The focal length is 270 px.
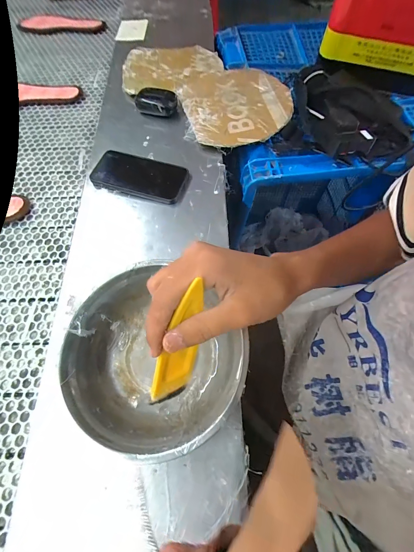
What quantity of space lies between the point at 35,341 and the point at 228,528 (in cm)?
33.3

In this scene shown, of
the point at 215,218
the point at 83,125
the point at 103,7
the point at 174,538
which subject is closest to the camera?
the point at 174,538

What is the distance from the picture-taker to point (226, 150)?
478mm

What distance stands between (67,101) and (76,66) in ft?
0.448

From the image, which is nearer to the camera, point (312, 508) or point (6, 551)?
point (312, 508)

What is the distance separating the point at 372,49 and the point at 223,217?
46.1 centimetres

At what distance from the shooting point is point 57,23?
748mm

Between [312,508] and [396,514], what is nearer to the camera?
[312,508]

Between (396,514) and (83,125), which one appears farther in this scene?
(83,125)

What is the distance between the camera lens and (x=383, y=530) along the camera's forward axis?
0.288 meters

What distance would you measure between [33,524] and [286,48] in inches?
37.61

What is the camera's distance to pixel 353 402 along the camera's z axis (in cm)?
31.3

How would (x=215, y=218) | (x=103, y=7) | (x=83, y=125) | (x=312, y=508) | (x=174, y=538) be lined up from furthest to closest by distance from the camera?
(x=103, y=7), (x=83, y=125), (x=215, y=218), (x=174, y=538), (x=312, y=508)

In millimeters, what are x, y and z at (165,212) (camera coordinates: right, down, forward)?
(-68, -104, 435)

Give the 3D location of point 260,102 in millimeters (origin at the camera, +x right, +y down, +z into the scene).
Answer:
(103, -335, 513)

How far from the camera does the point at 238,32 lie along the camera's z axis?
643 mm

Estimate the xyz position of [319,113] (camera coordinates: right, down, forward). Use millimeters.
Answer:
(214, -307, 504)

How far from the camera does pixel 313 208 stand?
4.000ft

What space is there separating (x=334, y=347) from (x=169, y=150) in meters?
0.426

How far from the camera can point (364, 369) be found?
29.3 cm

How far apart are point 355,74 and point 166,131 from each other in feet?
1.308

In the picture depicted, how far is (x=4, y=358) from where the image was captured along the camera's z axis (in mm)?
368

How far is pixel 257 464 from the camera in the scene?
394mm
